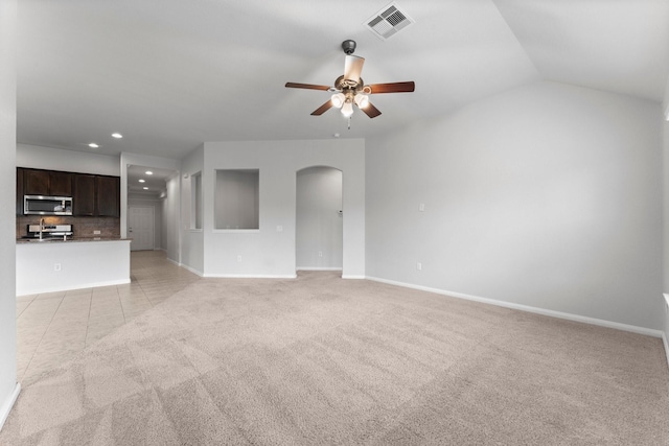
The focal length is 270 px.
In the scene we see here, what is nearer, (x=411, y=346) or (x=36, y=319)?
(x=411, y=346)

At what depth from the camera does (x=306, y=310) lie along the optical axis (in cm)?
343

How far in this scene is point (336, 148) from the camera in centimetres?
547

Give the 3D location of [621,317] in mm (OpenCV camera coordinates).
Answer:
(2972, 974, 2840)

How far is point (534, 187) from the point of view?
3359 mm

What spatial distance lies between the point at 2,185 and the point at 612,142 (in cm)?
496

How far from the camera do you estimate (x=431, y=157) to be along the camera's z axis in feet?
14.5

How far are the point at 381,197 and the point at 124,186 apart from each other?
18.4 feet

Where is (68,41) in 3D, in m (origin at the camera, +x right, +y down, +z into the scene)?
(-2.40, -1.64, 2.48)

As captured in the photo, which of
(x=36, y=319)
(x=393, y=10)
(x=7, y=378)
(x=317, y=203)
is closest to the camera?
(x=7, y=378)

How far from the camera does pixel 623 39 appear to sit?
209cm

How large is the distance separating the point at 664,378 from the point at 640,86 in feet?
8.25

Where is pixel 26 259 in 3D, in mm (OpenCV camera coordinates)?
(-4785, 569, 4262)

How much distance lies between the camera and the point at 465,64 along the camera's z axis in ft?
9.65

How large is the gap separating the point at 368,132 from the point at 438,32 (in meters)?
2.66

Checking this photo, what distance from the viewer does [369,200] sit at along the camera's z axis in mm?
5352

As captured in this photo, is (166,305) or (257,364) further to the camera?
(166,305)

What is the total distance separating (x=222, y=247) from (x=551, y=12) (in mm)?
5683

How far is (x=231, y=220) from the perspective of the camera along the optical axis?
23.9 feet

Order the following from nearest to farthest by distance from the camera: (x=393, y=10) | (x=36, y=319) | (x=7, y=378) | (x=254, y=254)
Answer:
(x=7, y=378)
(x=393, y=10)
(x=36, y=319)
(x=254, y=254)

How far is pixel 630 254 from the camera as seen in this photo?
279cm

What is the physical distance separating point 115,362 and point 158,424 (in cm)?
100

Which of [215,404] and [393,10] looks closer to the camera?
[215,404]
